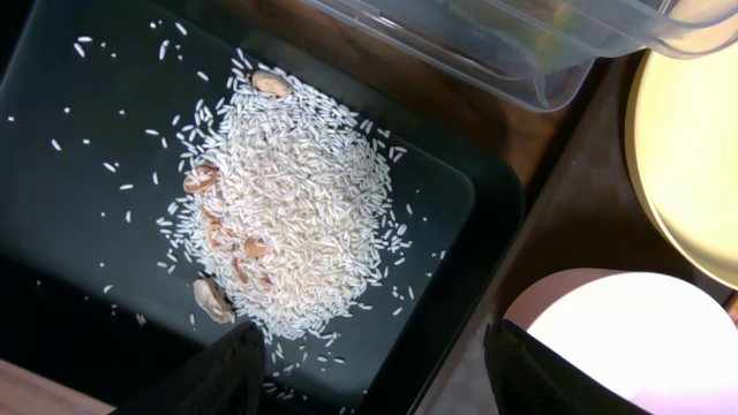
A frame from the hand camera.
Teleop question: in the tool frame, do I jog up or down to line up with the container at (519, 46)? In the gripper's own frame, the vertical direction toward the container at (519, 46) is up.
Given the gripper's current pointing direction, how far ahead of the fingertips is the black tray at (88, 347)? 7.0 centimeters or so.
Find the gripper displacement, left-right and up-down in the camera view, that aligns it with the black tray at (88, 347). 14.7 centimeters left and 7.8 centimeters down to line up with the black tray at (88, 347).
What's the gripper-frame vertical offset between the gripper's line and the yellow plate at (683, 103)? You need 3.5 centimeters up.
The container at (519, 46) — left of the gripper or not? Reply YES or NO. NO.
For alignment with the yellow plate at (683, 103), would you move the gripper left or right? I'm going with right.
